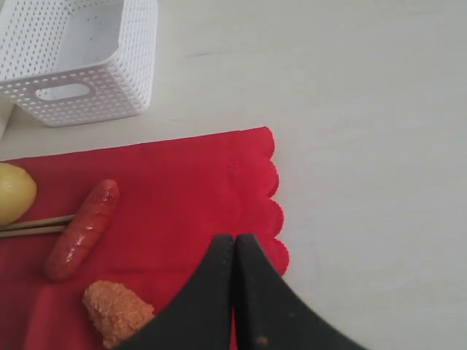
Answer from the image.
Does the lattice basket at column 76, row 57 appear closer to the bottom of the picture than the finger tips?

no

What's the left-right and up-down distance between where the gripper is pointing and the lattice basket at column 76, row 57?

left by 19.2 cm, up by 3.6 cm

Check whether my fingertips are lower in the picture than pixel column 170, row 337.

no

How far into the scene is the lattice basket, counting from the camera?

45.6 cm

